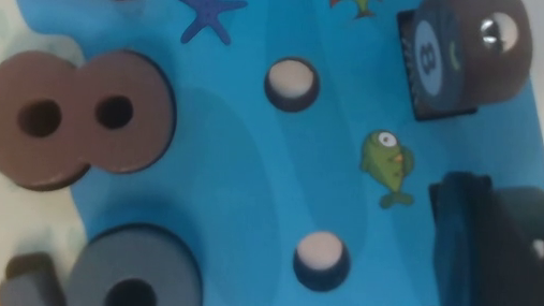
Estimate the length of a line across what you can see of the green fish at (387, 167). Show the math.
Real span ≈ 1.7 cm
Endpoints: (387, 131), (387, 207)
Span in pixels = 207 - 131 = 76 px
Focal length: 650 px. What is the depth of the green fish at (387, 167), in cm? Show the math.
Distance = focal length × real span / span in pixels = 650 × 1.7 / 76 = 14.5 cm
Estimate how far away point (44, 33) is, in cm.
14.2
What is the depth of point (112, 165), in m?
0.133
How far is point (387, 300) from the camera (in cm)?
13.8
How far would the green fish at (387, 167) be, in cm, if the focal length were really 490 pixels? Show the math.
Distance = focal length × real span / span in pixels = 490 × 1.7 / 76 = 11.0 cm
